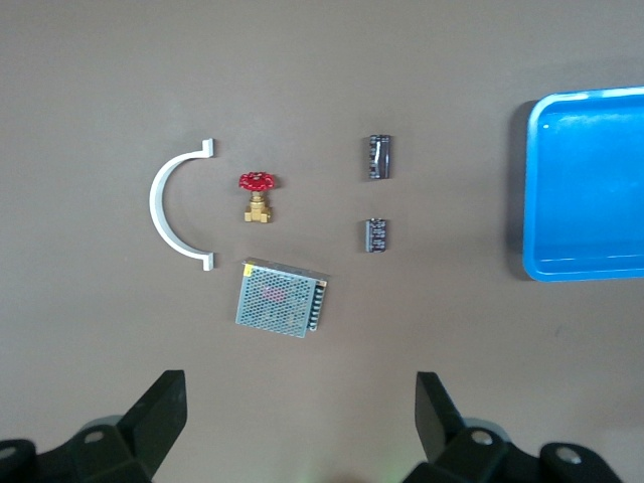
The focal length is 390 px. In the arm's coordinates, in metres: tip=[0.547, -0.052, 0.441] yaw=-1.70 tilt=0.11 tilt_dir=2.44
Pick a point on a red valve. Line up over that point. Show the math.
Red valve: pixel (254, 181)
Where the gripper would land: (335, 234)
Error right in the image ≈ -0.115 m
Error up in the image ≈ 0.085 m
Image right, in the arm's axes = (cos(yaw), sin(yaw)) = (cos(-1.70), sin(-1.70)) = (-0.129, -0.992)
Image up, in the arm's axes = (-sin(yaw), cos(yaw)) = (0.992, -0.129)
Move = error right * image right + error up * image up = -0.115 * (-0.129, -0.992) + 0.085 * (0.992, -0.129) = (0.099, 0.103) m
Goal = tip + move = (0.547, -0.052) + (0.099, 0.103) = (0.646, 0.051) m
Length of the move = sqrt(0.099^2 + 0.103^2) = 0.143 m
Lined up already (within 0.02 m)? 0.143 >= 0.02, so no
